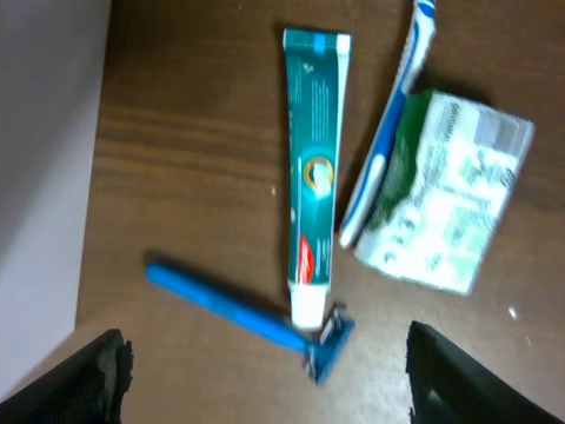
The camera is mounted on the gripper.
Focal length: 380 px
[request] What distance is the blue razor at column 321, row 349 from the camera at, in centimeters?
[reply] 20.7 centimeters
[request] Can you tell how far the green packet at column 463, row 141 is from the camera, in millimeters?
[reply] 167 millimeters
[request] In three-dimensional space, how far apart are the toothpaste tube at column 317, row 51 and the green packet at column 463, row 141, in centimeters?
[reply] 8.0 centimeters
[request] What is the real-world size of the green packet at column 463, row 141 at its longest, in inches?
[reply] 3.3 inches
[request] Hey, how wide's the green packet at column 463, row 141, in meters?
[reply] 0.054 meters
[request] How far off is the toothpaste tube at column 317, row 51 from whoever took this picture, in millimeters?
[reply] 186 millimeters
